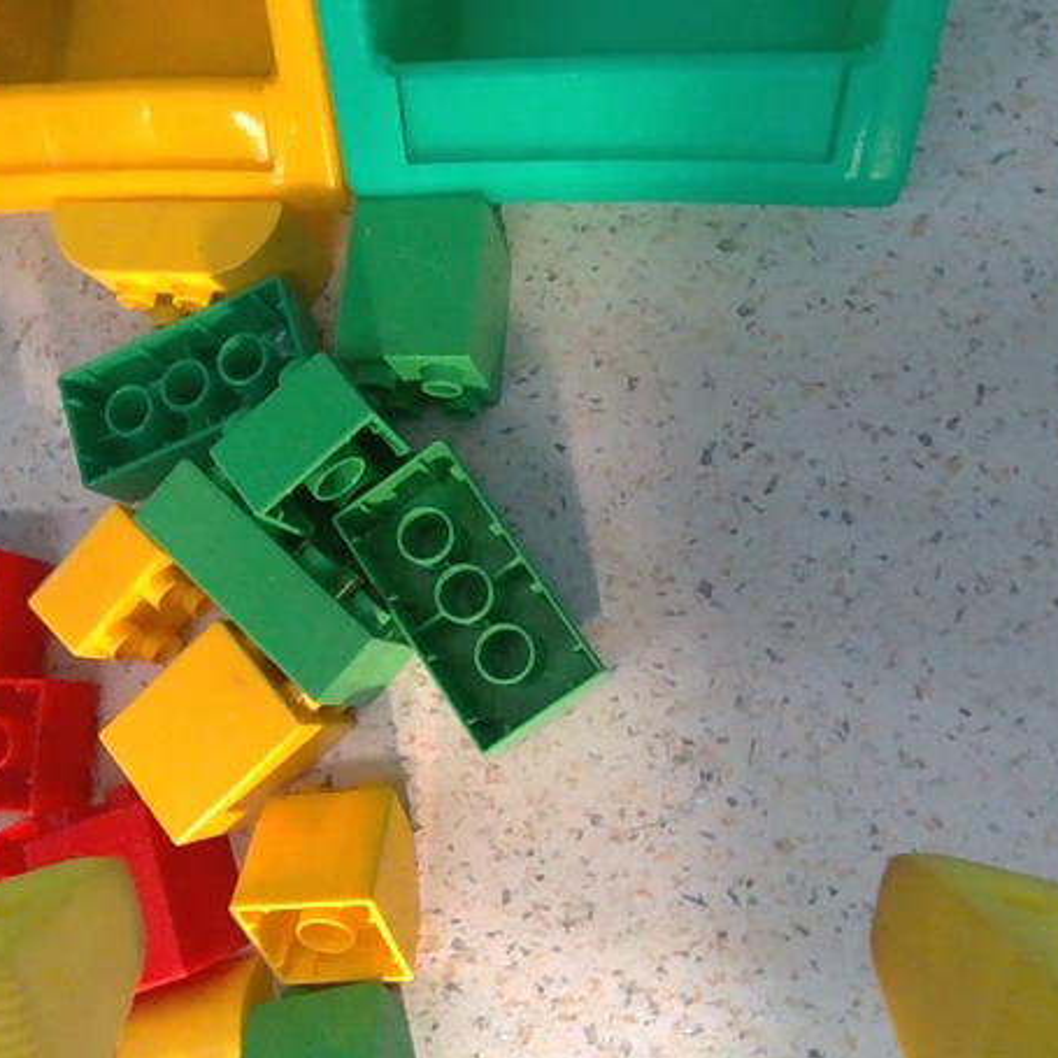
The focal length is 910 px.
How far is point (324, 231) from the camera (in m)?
0.230
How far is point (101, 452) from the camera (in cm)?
22.6
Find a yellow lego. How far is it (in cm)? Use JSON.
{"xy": [326, 901], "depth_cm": 18.3}
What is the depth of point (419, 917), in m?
0.210
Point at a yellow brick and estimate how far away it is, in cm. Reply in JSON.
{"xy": [112, 603], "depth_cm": 20.6}
